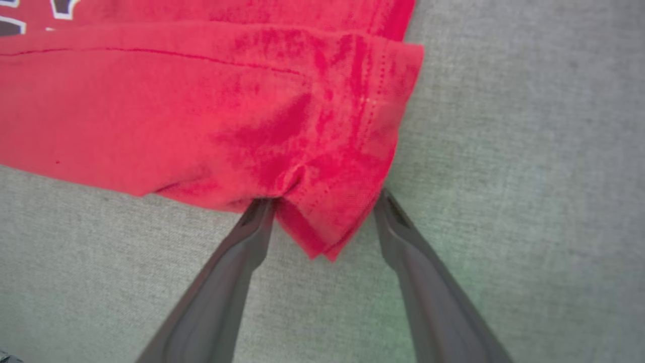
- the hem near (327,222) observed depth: 0.091 meters
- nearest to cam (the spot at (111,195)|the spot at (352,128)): The spot at (352,128)
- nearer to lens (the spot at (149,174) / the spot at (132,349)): The spot at (149,174)
